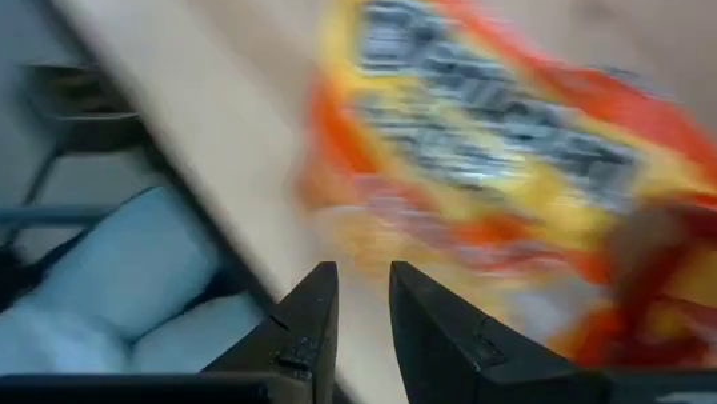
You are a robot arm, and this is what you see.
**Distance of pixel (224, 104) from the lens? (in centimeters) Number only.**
22.3

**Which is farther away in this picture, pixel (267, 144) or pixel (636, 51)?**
pixel (267, 144)

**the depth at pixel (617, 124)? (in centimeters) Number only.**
12.2

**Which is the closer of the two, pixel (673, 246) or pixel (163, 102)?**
pixel (673, 246)

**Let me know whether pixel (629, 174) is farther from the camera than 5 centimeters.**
Yes

